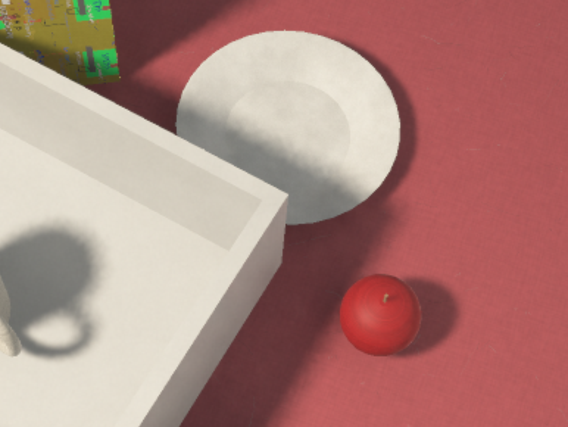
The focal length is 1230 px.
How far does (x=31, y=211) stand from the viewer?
0.985m

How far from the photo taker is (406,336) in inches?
35.83

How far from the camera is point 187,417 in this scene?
920 mm

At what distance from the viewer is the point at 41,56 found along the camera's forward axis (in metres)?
0.994

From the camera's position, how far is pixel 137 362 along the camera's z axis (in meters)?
0.934

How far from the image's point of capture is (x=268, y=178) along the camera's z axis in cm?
100.6

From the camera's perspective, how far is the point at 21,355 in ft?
3.061
